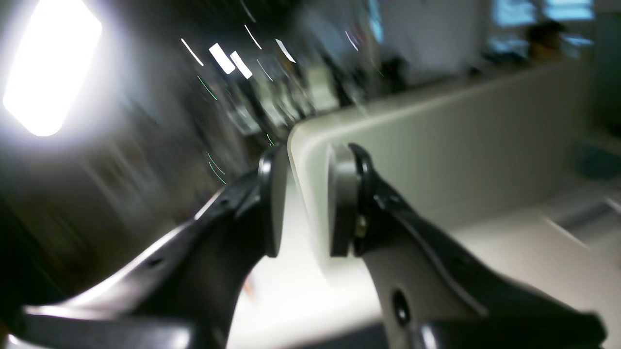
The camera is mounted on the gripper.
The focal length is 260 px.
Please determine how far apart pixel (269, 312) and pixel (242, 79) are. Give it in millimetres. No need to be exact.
Roughly 2409 mm in a straight line.
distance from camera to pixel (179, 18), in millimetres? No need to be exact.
Close to 2375 mm.
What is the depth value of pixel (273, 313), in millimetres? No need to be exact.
Maybe 688 mm.
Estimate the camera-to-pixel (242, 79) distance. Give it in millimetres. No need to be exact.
It's 2611 mm away.
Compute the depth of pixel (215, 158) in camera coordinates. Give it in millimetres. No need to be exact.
It's roughly 2786 mm from the lens.
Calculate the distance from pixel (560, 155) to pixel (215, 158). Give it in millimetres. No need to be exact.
About 2715 mm.
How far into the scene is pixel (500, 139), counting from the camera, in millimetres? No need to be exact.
Around 607 mm.
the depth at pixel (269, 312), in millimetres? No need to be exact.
Its depth is about 698 mm.
